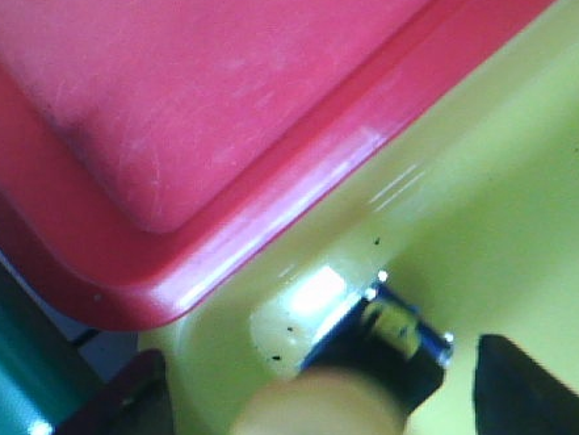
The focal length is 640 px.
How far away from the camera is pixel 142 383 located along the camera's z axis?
10.1 cm

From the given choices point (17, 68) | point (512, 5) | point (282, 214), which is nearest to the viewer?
point (512, 5)

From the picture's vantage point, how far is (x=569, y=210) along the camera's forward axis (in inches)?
7.12

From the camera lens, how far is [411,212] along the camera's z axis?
192 mm

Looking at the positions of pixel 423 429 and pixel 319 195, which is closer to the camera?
pixel 319 195

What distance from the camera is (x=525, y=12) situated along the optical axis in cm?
14.8

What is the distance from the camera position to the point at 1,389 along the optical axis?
15.4 centimetres

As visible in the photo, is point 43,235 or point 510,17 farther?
point 43,235

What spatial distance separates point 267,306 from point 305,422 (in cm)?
8.0

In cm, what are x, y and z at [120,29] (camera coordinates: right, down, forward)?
(-5.3, -5.9, 20.7)

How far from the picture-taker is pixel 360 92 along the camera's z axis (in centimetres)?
16.4

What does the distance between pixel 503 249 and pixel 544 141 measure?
3.3 centimetres

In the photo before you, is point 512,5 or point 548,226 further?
point 548,226

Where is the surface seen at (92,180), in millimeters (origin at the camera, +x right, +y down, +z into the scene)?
(-64, -12, 214)

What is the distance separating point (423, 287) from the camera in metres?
0.194

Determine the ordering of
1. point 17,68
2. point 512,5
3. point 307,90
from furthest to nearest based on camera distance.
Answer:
1. point 17,68
2. point 307,90
3. point 512,5

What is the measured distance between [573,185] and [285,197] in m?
0.082

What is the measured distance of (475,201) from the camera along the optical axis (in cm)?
18.7

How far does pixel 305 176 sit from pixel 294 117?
35 millimetres

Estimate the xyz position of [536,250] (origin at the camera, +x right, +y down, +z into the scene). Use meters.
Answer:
(0.071, 0.009, 0.185)

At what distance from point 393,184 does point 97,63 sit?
10.2cm

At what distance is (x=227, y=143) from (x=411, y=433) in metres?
0.106

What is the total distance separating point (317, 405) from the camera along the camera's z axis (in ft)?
0.413
